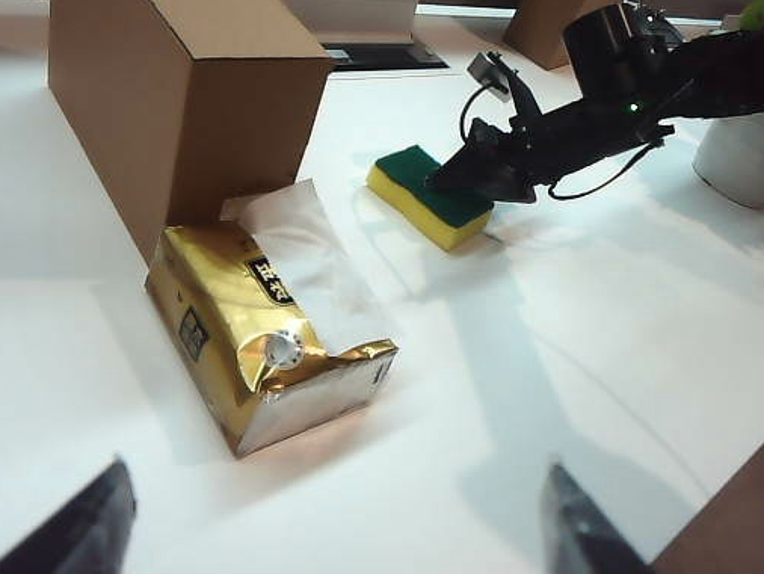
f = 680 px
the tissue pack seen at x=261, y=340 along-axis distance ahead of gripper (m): 0.232
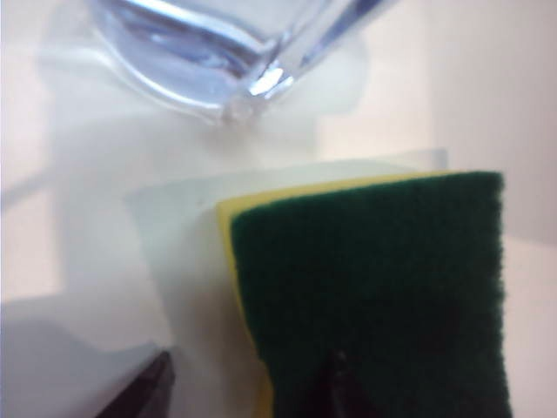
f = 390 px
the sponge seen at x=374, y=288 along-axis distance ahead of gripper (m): 0.010
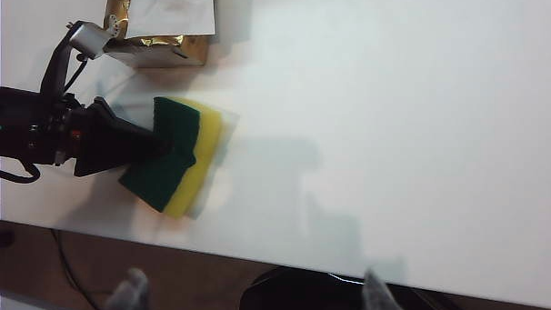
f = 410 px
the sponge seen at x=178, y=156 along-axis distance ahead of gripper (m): 0.242
